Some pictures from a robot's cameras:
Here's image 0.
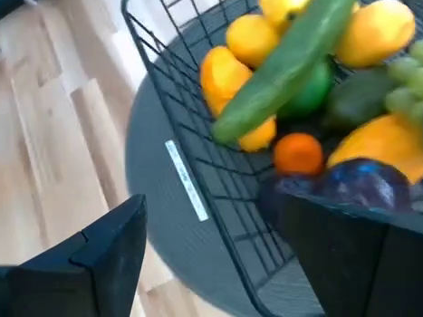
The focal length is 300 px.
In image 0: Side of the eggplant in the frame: right.
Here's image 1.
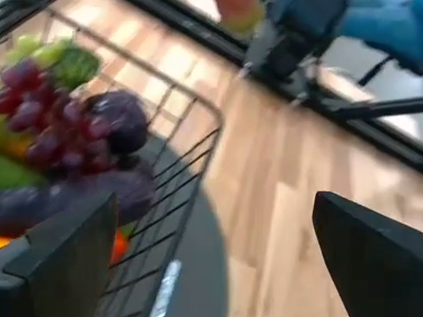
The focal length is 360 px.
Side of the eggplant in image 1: left.
